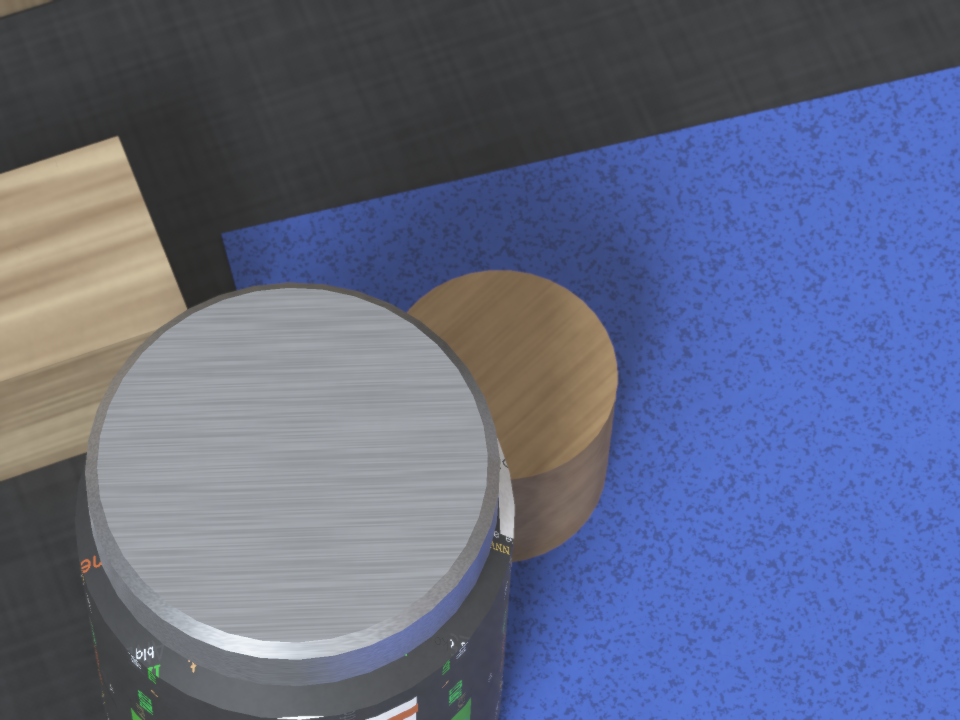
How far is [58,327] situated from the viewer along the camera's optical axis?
693mm

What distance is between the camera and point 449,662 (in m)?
0.624

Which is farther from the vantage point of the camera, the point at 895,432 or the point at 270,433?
the point at 895,432

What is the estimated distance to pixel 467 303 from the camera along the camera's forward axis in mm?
699

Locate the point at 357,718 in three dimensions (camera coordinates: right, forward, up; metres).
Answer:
(-0.019, 0.622, -0.057)

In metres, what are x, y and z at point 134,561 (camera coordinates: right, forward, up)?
(-0.053, 0.607, -0.031)

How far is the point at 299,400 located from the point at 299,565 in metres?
0.028

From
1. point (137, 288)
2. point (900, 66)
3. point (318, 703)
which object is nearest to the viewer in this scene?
point (318, 703)

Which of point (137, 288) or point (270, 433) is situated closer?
point (270, 433)

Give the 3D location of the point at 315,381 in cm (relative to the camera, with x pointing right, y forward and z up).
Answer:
(-2.6, 62.1, -0.3)

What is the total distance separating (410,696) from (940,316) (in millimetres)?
165

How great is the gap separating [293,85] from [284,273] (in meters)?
0.041

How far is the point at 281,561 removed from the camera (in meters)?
0.608

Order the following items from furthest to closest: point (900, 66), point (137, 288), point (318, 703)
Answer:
point (900, 66) > point (137, 288) > point (318, 703)

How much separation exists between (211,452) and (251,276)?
0.424ft

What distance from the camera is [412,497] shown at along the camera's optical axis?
61.3cm

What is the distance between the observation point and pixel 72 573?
71.5 centimetres

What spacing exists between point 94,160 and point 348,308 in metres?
0.098

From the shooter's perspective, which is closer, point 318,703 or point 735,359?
point 318,703

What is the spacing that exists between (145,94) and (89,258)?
0.226ft

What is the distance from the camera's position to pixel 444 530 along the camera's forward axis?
611 mm

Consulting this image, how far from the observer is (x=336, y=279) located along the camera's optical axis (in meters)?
0.741

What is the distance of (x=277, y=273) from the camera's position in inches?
29.20
